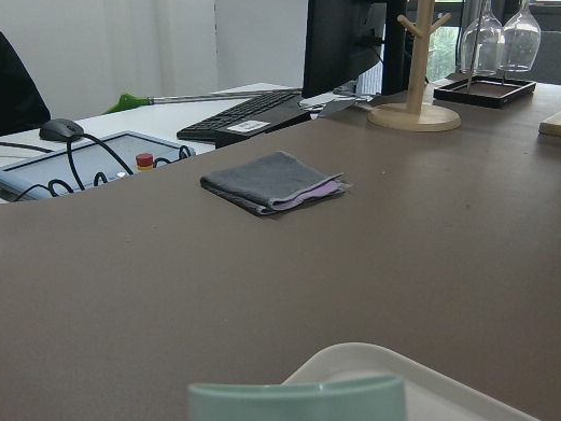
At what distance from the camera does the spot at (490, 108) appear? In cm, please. 92 cm.
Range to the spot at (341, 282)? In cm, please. 39 cm.
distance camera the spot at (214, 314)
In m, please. 0.35 m.
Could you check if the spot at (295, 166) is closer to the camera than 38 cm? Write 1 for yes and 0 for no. 0
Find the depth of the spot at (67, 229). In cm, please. 47 cm.
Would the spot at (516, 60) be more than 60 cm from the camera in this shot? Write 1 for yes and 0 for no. 1
